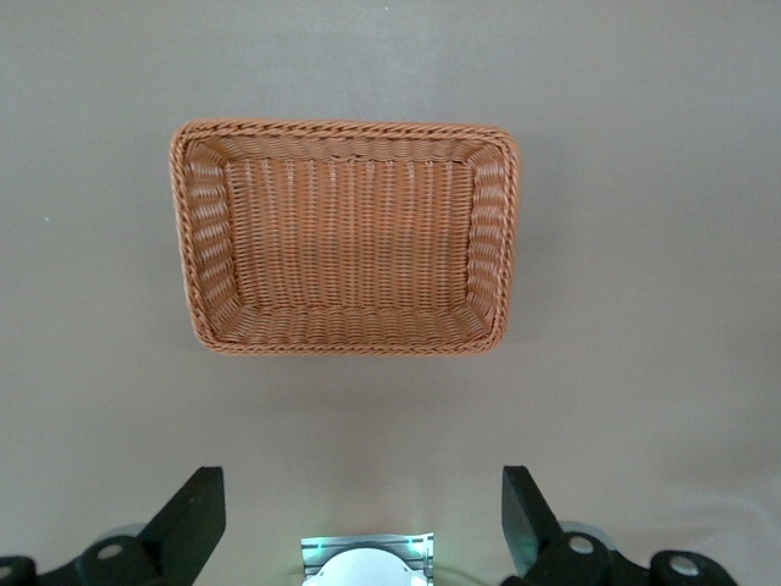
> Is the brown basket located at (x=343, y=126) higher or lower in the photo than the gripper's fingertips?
Higher
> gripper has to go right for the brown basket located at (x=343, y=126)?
No
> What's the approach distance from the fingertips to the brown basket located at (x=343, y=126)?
0.307 m
